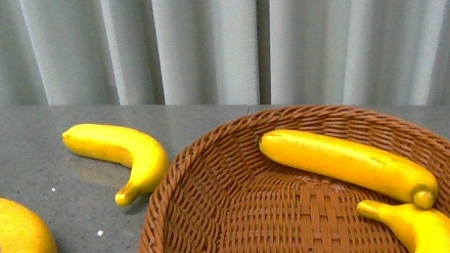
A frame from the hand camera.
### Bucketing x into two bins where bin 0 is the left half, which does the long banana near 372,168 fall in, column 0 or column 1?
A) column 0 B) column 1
B

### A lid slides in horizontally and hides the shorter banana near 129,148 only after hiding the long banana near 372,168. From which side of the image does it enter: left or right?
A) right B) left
A

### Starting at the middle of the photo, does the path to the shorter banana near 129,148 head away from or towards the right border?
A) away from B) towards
A

